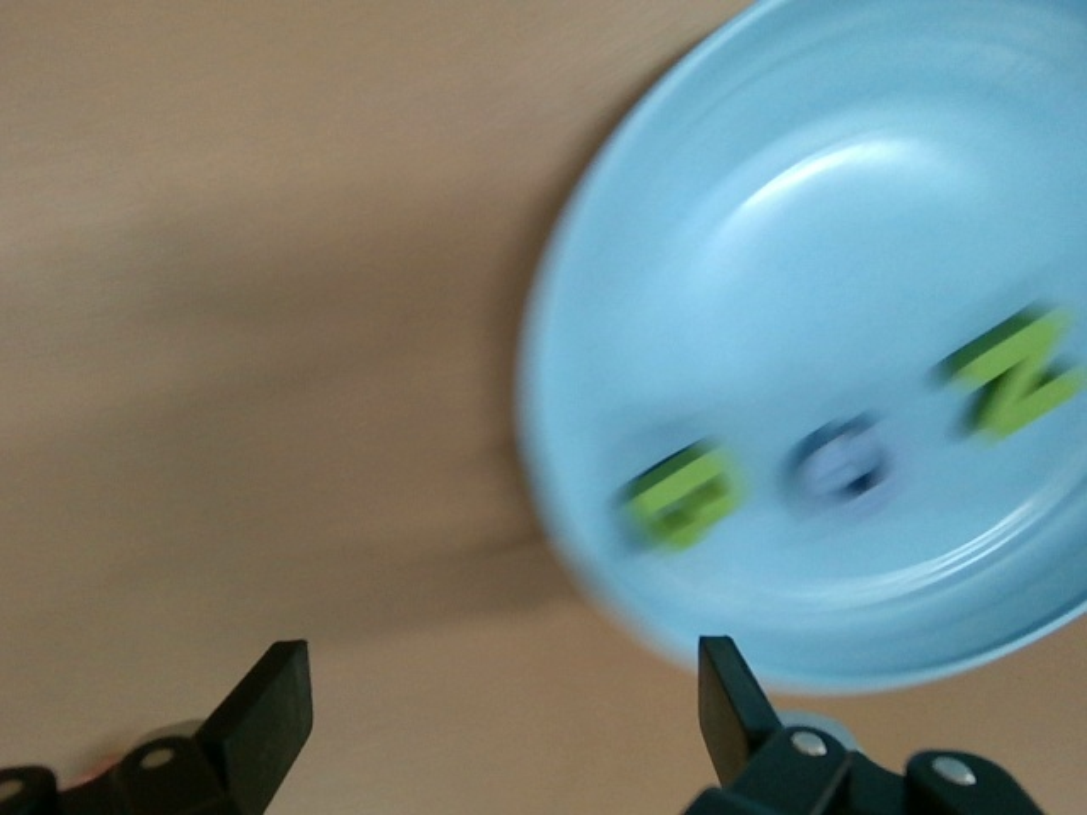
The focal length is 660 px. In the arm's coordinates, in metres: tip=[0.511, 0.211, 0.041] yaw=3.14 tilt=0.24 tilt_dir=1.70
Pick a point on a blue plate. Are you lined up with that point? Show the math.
Blue plate: pixel (805, 416)
Where the gripper would land: (506, 547)
Offset right in the picture ≈ 0.089 m
Offset up in the picture ≈ 0.043 m
Picture right, in the arm's axes = (cos(yaw), sin(yaw)) = (cos(3.14), sin(3.14)) = (-1.000, 0.002)
Picture up, in the arm's axes = (-sin(yaw), cos(yaw)) = (-0.002, -1.000)
Move = offset right × picture right + offset up × picture up = 0.089 × (-1.000, 0.002) + 0.043 × (-0.002, -1.000) = (-0.089, -0.043) m
New position = tip + move = (0.511, 0.211) + (-0.089, -0.043) = (0.422, 0.168) m
Distance to move = √((-0.089)² + (-0.043)²) = 0.099 m
Lined up (within 0.02 m)? 0.099 ≥ 0.02, so no
